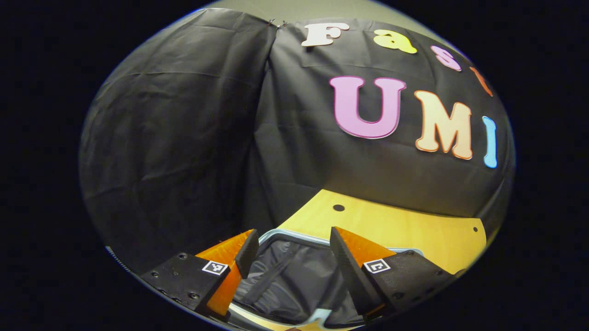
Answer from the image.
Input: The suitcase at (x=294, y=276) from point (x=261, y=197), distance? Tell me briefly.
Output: Around 66.4 centimetres.
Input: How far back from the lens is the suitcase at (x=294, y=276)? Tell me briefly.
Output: 25.0 centimetres from the camera.
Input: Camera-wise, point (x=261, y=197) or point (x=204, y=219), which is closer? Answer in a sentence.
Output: Point (x=204, y=219) is closer to the camera.
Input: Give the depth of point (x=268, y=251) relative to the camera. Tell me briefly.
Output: About 32.7 centimetres.
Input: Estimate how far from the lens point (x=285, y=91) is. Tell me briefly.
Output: 65.8 centimetres from the camera.
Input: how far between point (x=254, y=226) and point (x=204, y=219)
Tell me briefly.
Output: Somewhere around 38.3 centimetres.
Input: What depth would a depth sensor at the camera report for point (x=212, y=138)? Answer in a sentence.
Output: The camera is 53.3 centimetres from point (x=212, y=138).
